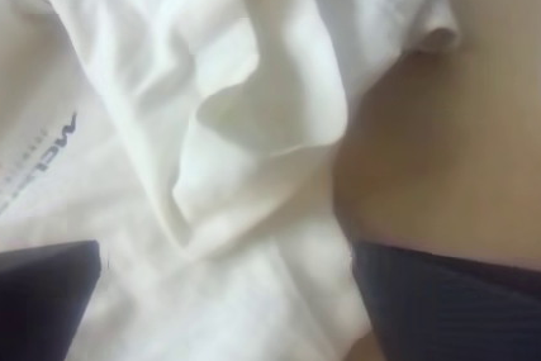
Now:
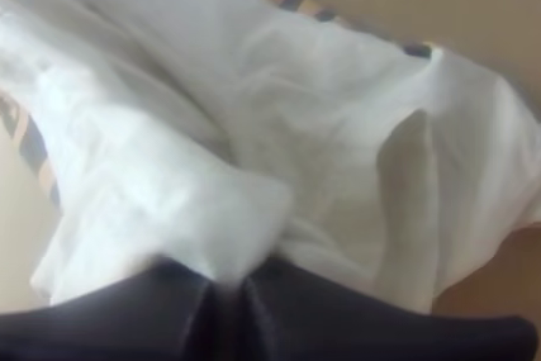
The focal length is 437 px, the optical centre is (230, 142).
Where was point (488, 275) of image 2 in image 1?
[399, 105]
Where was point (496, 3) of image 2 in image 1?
out of view
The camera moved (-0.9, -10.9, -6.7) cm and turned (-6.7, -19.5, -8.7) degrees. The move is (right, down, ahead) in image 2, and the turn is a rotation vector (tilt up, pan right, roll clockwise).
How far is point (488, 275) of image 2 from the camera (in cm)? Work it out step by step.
In image 1: (399, 105)
Lens distortion: too large to triangulate
Estimated depth ≈ 23.5 cm
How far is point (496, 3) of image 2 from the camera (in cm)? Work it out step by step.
In image 1: out of view, so can't triangulate
Estimated depth ≈ 29.6 cm
